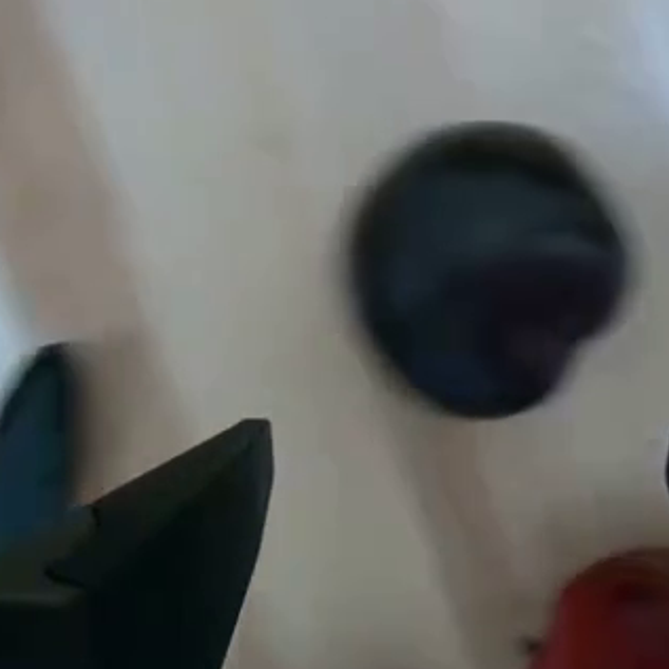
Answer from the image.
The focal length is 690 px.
Query: Which way, left or right in the image, would the red fruit @ (640, 625) be shoved if the dark fruit @ (494, 266) were pushed straight into it?
1) left
2) right
Result: 2)
Query: To crop this photo so the red fruit @ (640, 625) stays in but the dark fruit @ (494, 266) is cut off, which side should I trim from, right or left?
1) right
2) left
Result: 2)
Query: If paint floods the photo upward from the bottom, does the dark fruit @ (494, 266) stay clear of it longer than the red fruit @ (640, 625)?
1) no
2) yes
Result: 2)
